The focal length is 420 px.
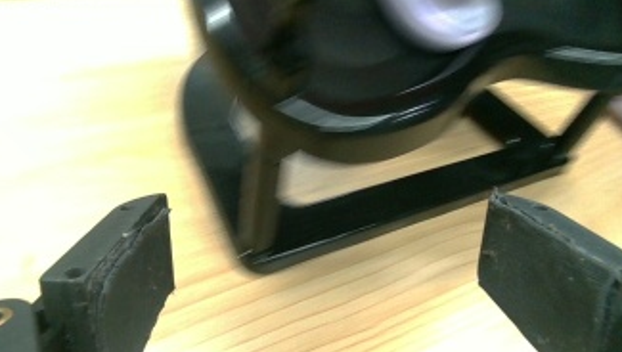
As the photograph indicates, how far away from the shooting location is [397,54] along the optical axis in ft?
0.588

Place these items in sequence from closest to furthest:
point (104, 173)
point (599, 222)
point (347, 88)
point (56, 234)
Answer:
1. point (347, 88)
2. point (56, 234)
3. point (104, 173)
4. point (599, 222)

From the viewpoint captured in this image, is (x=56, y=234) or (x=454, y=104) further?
(x=56, y=234)

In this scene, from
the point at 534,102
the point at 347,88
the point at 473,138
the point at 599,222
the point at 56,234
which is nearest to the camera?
the point at 347,88

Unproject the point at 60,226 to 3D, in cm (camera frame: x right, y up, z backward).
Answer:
(-13.8, -2.8, -21.7)

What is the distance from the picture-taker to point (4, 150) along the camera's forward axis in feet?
0.812

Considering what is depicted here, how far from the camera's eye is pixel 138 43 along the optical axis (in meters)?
0.362

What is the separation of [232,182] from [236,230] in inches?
1.46

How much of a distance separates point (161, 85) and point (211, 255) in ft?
0.545

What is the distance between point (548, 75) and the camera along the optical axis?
0.212 m

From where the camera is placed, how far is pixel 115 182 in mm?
246

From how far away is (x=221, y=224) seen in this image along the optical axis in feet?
0.758

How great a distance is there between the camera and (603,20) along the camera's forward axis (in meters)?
0.228

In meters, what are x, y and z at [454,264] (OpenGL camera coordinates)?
(0.084, -0.053, -0.250)

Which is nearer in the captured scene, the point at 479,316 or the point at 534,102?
the point at 479,316

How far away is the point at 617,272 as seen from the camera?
0.067m

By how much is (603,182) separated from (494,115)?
0.096 m

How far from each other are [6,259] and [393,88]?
204mm

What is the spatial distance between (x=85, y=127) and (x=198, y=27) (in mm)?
168

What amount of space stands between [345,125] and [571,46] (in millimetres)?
133

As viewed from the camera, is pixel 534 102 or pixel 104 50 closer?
pixel 104 50

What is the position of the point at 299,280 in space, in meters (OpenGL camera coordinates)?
(-0.007, -0.056, -0.222)

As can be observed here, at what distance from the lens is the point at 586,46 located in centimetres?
21.4
